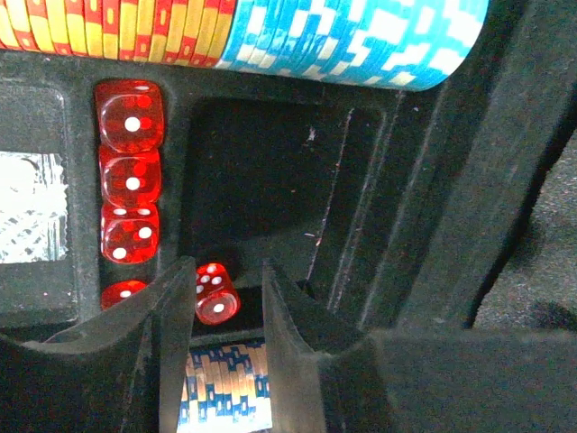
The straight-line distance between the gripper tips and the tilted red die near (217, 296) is 1.4cm.
